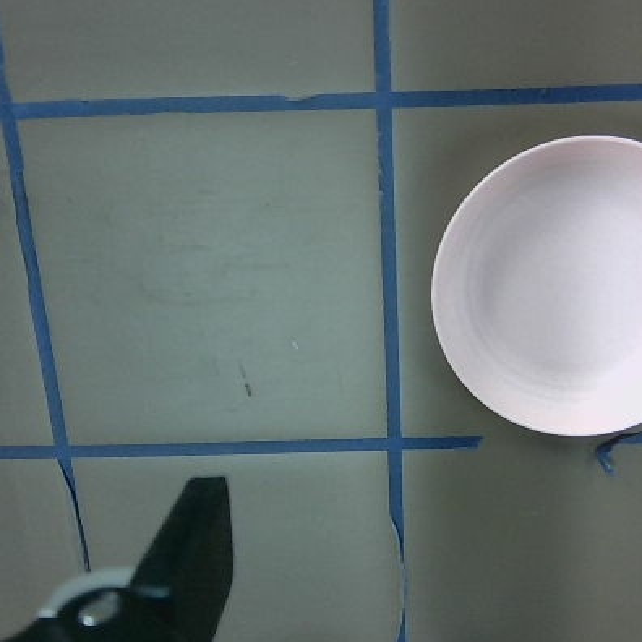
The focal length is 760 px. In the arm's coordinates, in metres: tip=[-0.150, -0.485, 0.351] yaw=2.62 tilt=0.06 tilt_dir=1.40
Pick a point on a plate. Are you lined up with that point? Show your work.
Plate: pixel (584, 286)
Going straight down, the gripper lands at: (420, 228)
Gap right in the picture ~ 0.108 m
Gap up in the picture ~ -0.041 m
Picture right, in the arm's axes = (cos(yaw), sin(yaw)) = (cos(2.62), sin(2.62)) = (-0.867, 0.498)
Picture up, in the arm's axes = (-sin(yaw), cos(yaw)) = (-0.498, -0.867)
Move = gap right * picture right + gap up * picture up = 0.108 * (-0.867, 0.498) + (-0.041) * (-0.498, -0.867) = (-0.073, 0.089) m
New position = tip + move = (-0.150, -0.485) + (-0.073, 0.089) = (-0.223, -0.396) m
Length of the move = sqrt((-0.073)**2 + 0.089**2) = 0.115 m
Lined up (within 0.02 m)? 0.115 >= 0.02, so no
